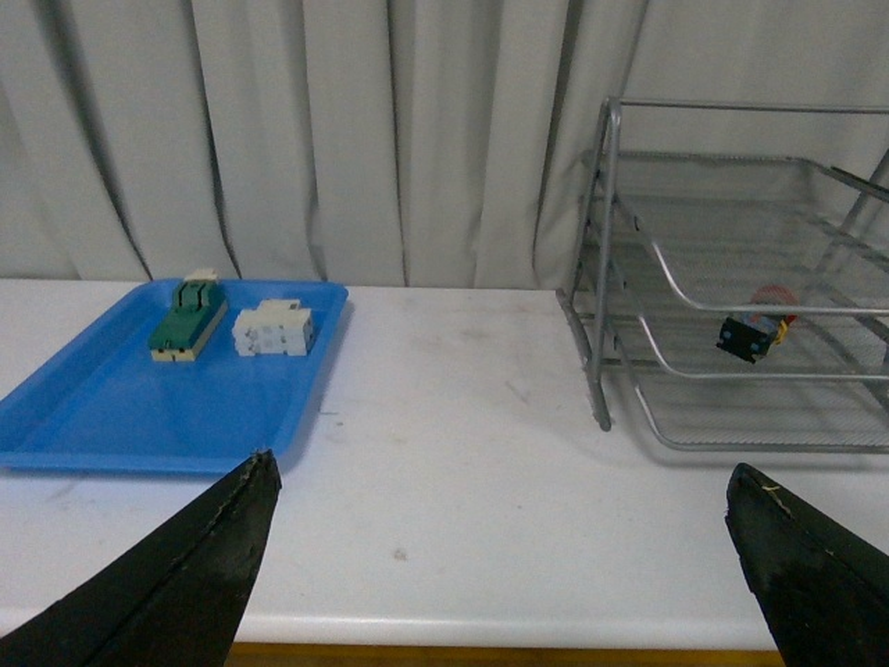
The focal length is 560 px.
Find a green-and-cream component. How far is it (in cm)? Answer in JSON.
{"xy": [189, 320], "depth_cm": 61.1}
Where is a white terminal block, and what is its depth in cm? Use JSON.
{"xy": [272, 328], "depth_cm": 59.0}
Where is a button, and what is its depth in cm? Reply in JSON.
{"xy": [756, 328], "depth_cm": 50.1}
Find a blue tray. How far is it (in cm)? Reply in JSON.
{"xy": [82, 416], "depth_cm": 51.1}
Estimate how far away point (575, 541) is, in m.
0.407
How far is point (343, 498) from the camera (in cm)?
43.4
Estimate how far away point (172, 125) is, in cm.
62.6
